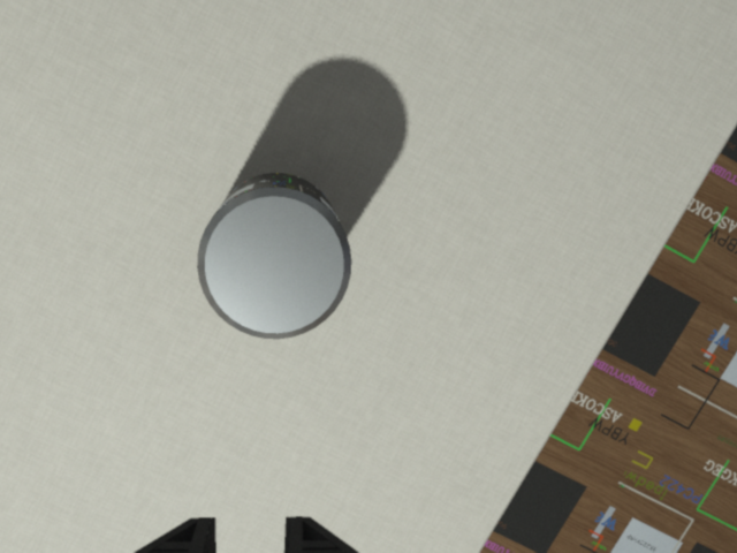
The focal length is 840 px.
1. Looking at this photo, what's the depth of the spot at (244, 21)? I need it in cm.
about 48.1 cm
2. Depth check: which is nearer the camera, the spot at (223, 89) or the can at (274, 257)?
the can at (274, 257)
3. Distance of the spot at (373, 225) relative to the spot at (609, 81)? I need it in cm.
about 16.3 cm
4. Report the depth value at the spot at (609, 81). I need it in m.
about 0.508 m
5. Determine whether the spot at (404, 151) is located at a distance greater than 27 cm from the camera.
yes
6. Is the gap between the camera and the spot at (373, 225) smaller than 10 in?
no
